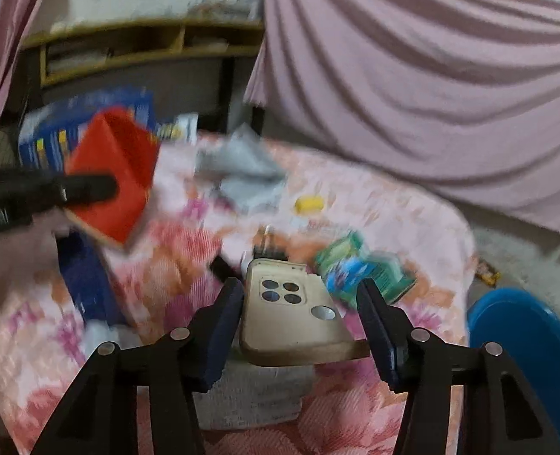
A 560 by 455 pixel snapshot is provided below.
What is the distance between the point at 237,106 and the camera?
1.422 metres

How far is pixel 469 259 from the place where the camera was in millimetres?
305

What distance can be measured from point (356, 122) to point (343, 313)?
97.4cm

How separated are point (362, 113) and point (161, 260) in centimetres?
98.5

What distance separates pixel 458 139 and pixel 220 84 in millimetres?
1296

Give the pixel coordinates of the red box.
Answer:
[116,170]

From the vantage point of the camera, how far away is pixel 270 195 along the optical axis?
10.20 inches

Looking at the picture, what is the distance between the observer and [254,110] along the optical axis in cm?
130.2

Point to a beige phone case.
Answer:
(290, 324)

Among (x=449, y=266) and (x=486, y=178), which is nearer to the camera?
(x=449, y=266)

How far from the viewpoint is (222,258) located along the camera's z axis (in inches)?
7.02

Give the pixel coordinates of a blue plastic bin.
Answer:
[524, 358]

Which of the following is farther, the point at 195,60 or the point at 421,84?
the point at 195,60

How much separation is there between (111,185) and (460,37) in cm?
109.3

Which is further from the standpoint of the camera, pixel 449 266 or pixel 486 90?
pixel 486 90

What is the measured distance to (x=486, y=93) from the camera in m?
0.634

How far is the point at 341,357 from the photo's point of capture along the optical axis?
0.095 meters

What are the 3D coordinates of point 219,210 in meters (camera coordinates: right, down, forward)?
(-0.054, -0.015, 0.231)

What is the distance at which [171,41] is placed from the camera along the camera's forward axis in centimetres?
72.3

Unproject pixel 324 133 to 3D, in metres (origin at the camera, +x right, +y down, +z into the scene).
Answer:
(0.189, -0.399, 1.054)
